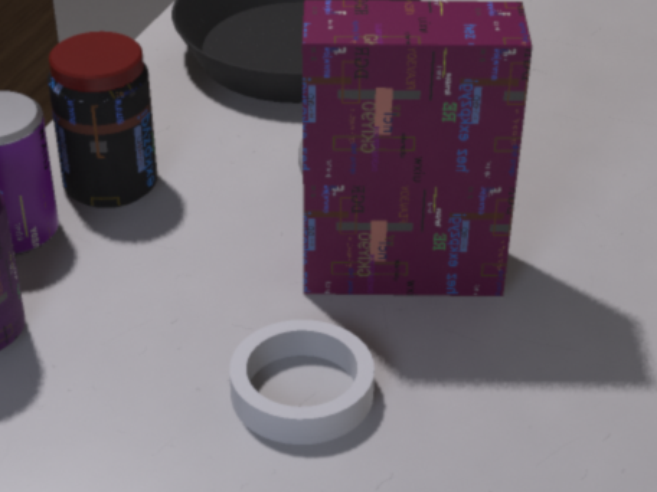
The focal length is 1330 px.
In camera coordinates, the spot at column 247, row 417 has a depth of 34.8 inches.
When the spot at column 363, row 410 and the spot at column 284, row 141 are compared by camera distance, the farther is the spot at column 284, row 141.
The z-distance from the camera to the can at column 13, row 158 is 38.6 inches.
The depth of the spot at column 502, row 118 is 35.5 inches.
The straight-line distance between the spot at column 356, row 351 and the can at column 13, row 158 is 11.6 inches.
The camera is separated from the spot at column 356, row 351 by 36.0 inches.
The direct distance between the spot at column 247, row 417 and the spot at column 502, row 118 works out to 10.4 inches.
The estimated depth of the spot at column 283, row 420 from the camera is 34.1 inches.
